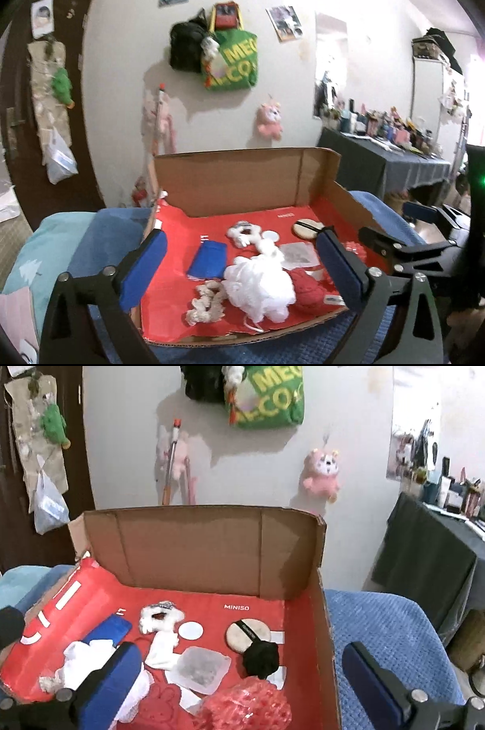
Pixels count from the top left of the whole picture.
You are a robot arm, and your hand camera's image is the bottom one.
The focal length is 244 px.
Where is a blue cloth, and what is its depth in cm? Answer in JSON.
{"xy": [399, 629], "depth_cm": 29.7}
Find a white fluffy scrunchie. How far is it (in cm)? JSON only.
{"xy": [161, 614], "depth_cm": 31.1}
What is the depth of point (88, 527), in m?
0.332
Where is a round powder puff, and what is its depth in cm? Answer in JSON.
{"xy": [248, 632], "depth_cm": 29.1}
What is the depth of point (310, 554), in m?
0.309
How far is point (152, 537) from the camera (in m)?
0.328
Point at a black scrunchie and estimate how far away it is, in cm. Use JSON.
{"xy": [262, 658], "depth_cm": 23.7}
